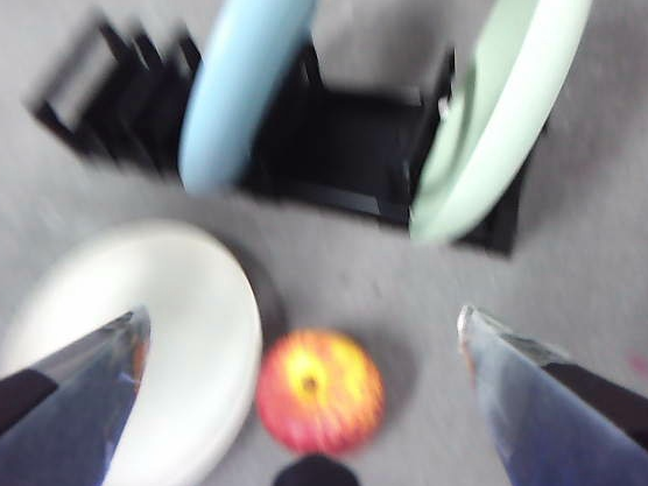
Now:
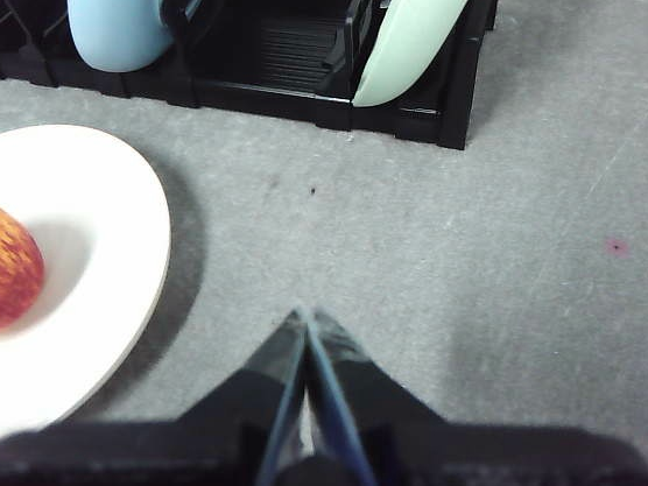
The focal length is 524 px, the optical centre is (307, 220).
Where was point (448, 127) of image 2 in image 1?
[497, 239]
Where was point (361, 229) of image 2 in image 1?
[417, 331]
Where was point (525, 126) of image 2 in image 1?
[567, 238]
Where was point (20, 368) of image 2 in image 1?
[152, 436]
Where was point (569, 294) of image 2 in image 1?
hidden
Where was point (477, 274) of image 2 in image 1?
hidden
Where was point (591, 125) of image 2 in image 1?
[629, 240]
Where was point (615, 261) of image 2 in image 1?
[638, 380]
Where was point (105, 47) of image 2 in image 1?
[207, 182]
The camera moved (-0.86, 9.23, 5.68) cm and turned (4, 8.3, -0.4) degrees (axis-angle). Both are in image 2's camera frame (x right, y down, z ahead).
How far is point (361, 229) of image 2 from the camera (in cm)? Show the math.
In image 1: (417, 331)
Lens distortion: small
Without the rotation = (417, 331) rotated by (-4, -8.3, 0.4) degrees = (340, 368)
Shift in y = 368 - 229 = 139 px
Pixels from centre = 368 - 220 = 148 px
Depth = (focal length * move down - pixels from centre * move ahead) / shift = (524 * 9.23 - 148 * 5.68) / 139 = (4836.52 - 840.64) / 139 = 3995.88 / 139 = 28.7 cm
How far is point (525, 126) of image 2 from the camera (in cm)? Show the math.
In image 1: (567, 238)
Lens distortion: small
Without the rotation = (567, 238) rotated by (-4, -8.3, 0.4) degrees = (479, 274)
Shift in y = 274 - 126 = 148 px
Pixels from centre = 274 - 220 = 54 px
Depth = (focal length * move down - pixels from centre * move ahead) / shift = (524 * 9.23 - 54 * 5.68) / 148 = (4836.52 - 306.72) / 148 = 4529.8 / 148 = 30.6 cm
